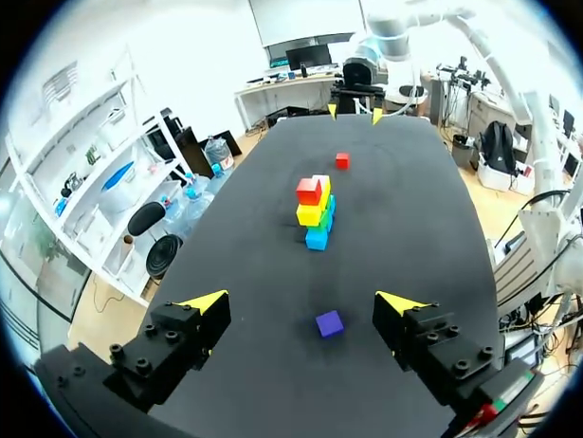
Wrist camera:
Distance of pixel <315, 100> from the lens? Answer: About 2883 mm
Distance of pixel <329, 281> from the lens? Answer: About 308 mm
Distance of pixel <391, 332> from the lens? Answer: About 74 mm
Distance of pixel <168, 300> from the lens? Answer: About 345 mm
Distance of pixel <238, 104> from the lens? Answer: About 2635 mm
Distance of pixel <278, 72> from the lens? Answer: About 2628 mm
